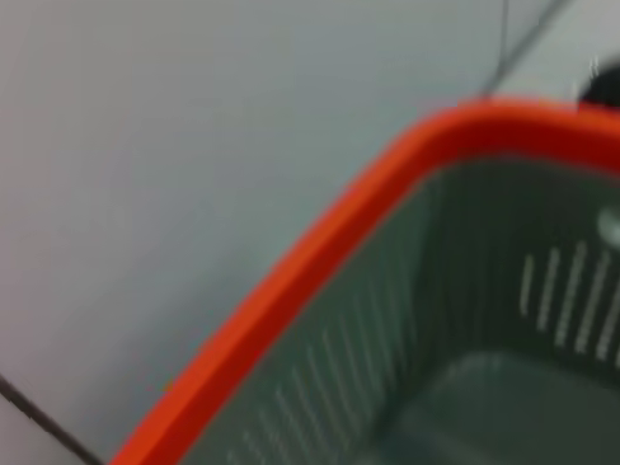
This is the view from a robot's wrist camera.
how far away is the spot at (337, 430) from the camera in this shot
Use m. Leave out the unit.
0.37
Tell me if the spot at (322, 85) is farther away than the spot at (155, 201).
yes
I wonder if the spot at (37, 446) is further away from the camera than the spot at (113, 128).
yes
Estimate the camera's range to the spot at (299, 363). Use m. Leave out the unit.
0.31
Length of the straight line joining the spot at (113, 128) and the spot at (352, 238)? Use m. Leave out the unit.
0.10
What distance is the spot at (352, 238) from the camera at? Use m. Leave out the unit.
0.29
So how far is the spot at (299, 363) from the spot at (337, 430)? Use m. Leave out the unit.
0.08
